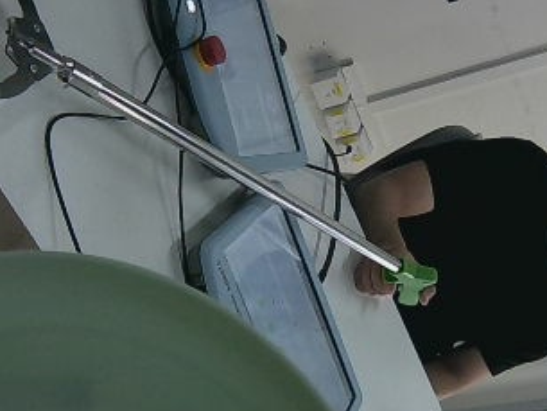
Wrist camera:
depth of the operator at (528,243)
No need to be exact. Write numbers in words.
one hundred fifty-three centimetres
Check whether the distance from the camera to the spot at (142,164) is below 160 centimetres.
yes
Depth of the spot at (54,266) from the viewer? No need to be exact. Write numbers in words.
nineteen centimetres
